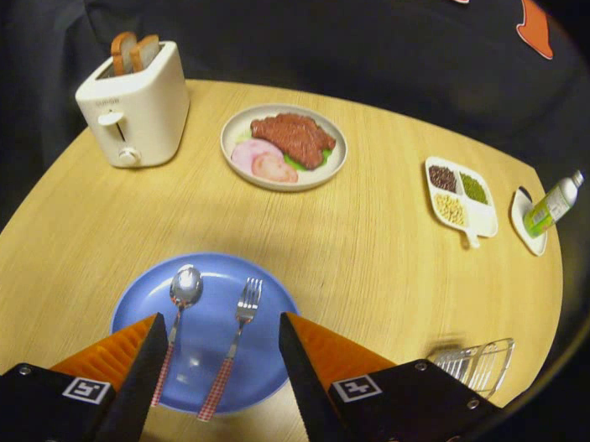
range to the fork at pixel <234, 344>: 24.9 cm
the spoon at pixel <183, 300> observed depth: 26.0 cm
the white toaster at pixel <137, 113> camera range: 28.6 cm
distant one of the blue plate at pixel <216, 289>, the point at <329, 393>: The blue plate at pixel <216, 289>
closest between the point at <77, 75> and the point at <31, 37>: The point at <31, 37>
which nearer the point at <168, 209> or the point at <203, 66>: The point at <168, 209>
